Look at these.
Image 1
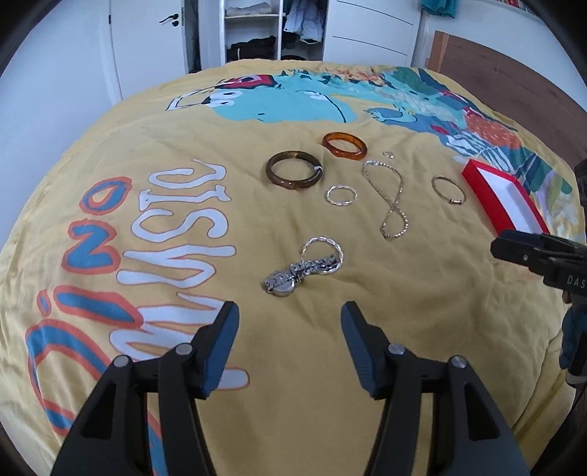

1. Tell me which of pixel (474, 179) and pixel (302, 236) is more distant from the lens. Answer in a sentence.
Of pixel (474, 179) and pixel (302, 236), the one sitting further away is pixel (474, 179).
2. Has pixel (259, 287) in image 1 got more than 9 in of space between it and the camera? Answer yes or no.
no
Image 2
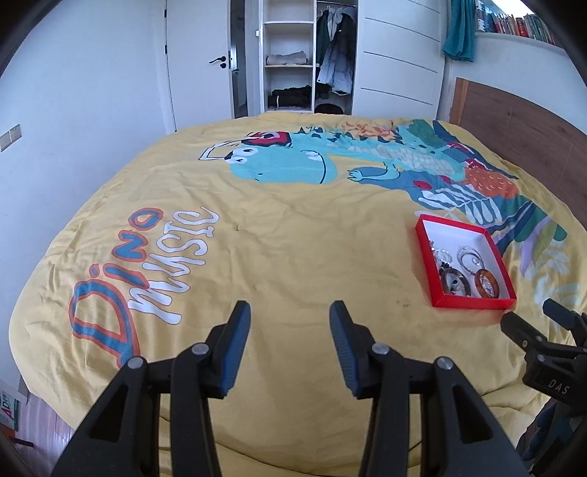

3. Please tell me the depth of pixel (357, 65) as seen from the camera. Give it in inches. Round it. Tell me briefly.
The scene depth at pixel (357, 65) is 45 in.
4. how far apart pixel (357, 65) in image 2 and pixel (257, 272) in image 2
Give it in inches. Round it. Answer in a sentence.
The estimated distance from pixel (257, 272) in image 2 to pixel (357, 65) in image 2 is 64 in.
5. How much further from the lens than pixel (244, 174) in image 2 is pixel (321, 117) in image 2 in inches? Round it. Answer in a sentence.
Along the optical axis, pixel (321, 117) in image 2 is offset behind pixel (244, 174) in image 2 by 20 in.
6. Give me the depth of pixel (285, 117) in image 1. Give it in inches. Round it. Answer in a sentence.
Pixel (285, 117) in image 1 has a depth from the camera of 15 in.
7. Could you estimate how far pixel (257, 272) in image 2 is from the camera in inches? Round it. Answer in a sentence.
By my estimate, pixel (257, 272) in image 2 is 14 in from the camera.
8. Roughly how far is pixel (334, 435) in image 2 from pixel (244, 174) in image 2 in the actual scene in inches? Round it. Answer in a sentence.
The segment joining pixel (334, 435) in image 2 and pixel (244, 174) in image 2 has a length of 24 in.
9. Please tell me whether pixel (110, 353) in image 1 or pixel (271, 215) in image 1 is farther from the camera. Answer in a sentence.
For pixel (110, 353) in image 1 versus pixel (271, 215) in image 1, the deeper object is pixel (271, 215) in image 1.
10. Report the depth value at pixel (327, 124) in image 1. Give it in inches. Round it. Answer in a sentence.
The distance from the camera to pixel (327, 124) in image 1 is 15 in.
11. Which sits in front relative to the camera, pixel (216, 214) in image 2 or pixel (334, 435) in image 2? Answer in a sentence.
Comparing pixel (216, 214) in image 2 with pixel (334, 435) in image 2, the nearer to the camera is pixel (334, 435) in image 2.
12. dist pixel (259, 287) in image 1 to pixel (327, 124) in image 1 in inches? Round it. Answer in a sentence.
distance from pixel (259, 287) in image 1 to pixel (327, 124) in image 1 is roughly 13 in
